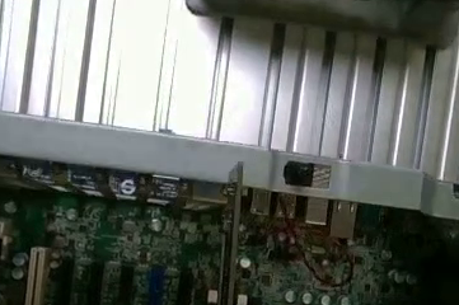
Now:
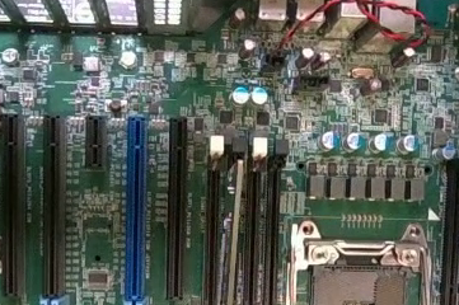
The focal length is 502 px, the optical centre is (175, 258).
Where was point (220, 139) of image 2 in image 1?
[215, 293]
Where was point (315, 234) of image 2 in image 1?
out of view
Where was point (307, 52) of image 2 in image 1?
[281, 235]
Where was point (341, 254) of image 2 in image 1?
out of view
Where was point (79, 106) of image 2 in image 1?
[117, 253]
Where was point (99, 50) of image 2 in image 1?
[135, 215]
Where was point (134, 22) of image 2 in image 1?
[163, 203]
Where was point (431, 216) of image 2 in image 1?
out of view
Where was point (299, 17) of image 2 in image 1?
[277, 214]
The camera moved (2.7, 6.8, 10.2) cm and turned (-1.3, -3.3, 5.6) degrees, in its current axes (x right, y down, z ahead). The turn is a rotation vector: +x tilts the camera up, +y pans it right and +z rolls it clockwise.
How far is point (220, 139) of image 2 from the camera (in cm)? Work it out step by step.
Same point in image 1: (215, 293)
Lens distortion: small
With the camera's turn undone = (215, 293) rotated by (1.3, 3.3, -5.6) degrees = (247, 276)
Shift in y = 276 - 139 = 137 px
Pixels from centre = 276 - 258 = 18 px
Depth = (focal length * move down - pixels from centre * move ahead) / shift = (502 * 6.8 - 18 * 10.2) / 137 = (3413.6 - 183.6) / 137 = 3230 / 137 = 23.6 cm
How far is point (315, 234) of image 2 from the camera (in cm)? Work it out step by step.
Same point in image 1: out of view, so can't triangulate
Depth by eye ≈ 25.5 cm
